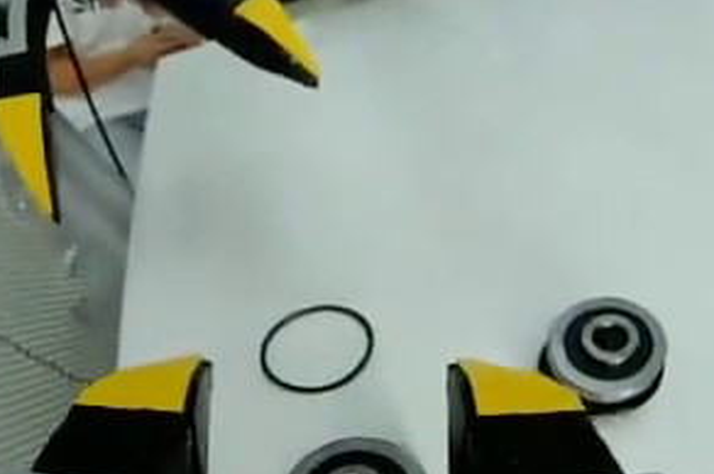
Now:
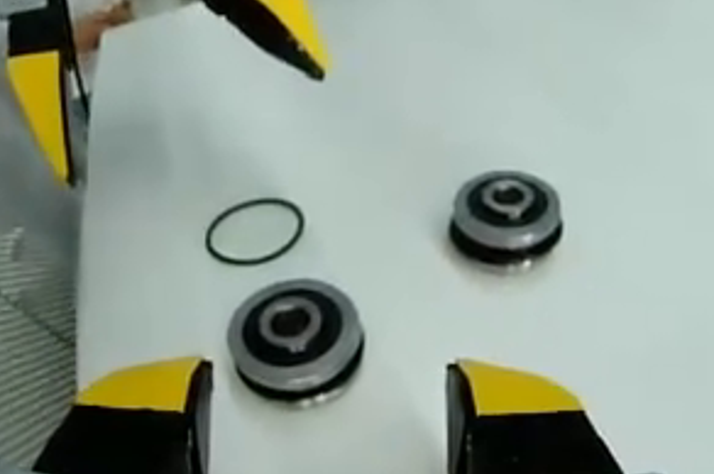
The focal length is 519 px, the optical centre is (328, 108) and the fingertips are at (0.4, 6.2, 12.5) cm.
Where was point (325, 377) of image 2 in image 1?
out of view
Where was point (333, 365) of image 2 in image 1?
out of view
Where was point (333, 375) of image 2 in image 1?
out of view
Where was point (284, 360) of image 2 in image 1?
out of view
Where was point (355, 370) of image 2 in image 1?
out of view
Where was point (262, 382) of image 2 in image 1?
out of view
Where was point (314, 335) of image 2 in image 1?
out of view
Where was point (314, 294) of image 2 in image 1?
[379, 459]
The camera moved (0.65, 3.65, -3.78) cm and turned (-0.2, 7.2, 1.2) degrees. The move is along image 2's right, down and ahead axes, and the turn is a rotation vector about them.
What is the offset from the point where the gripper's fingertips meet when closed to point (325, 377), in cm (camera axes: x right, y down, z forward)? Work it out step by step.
Same point in image 1: out of view, so can't triangulate
Estimated depth ≈ 13.5 cm
Right of the camera ≈ -0.1 cm
Down from the camera ≈ 7.7 cm
From the fingertips = (right, down, depth) - fingertips = (-0.1, 7.7, 13.5) - (0.4, 6.2, 12.5) = (-0.5, 1.5, 1.0) cm
Between the fingers? maybe
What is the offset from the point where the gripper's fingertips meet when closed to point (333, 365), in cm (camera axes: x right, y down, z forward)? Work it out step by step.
Same point in image 1: out of view, so can't triangulate
Estimated depth ≈ 13.6 cm
Right of the camera ≈ 0.2 cm
Down from the camera ≈ 7.4 cm
From the fingertips = (right, down, depth) - fingertips = (0.2, 7.4, 13.6) - (0.4, 6.2, 12.5) = (-0.2, 1.2, 1.1) cm
Between the fingers? maybe
